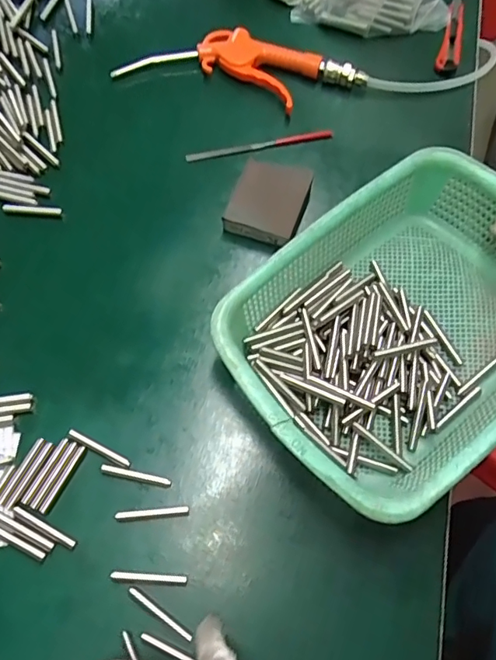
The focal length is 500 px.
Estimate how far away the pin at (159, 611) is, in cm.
37.5
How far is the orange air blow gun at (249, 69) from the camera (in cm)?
55.8
